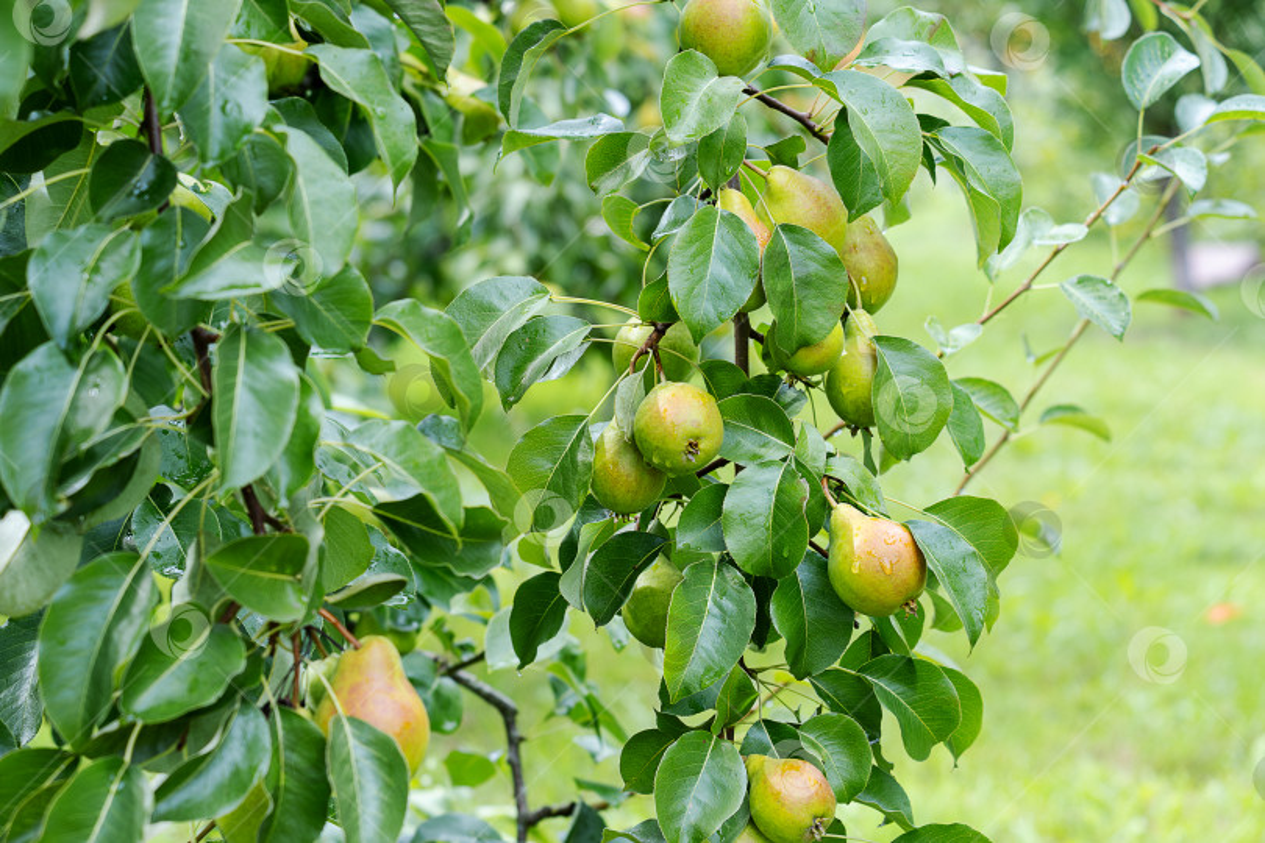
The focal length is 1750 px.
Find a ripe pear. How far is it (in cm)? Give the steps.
Pixel: (378, 697)
Edge pixels: (341, 656), (425, 753)
Size in pixels = √((425 − 341)² + (753 − 656)²) = 128 px
Real size ≈ 6.7 cm
Depth = focal length × real size ÷ size in pixels = 1750 × 6.7 ÷ 128 = 91.6 cm
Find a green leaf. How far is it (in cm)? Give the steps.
Pixel: (92, 640)
Edge pixels: (58, 731), (125, 553)
Size in pixels = √((125 − 58)² + (731 − 553)²) = 190 px
Real size ≈ 8.8 cm
Depth = focal length × real size ÷ size in pixels = 1750 × 8.8 ÷ 190 = 81.1 cm
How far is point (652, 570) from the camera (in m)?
1.007
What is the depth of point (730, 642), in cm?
93.0
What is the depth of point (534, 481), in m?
1.002
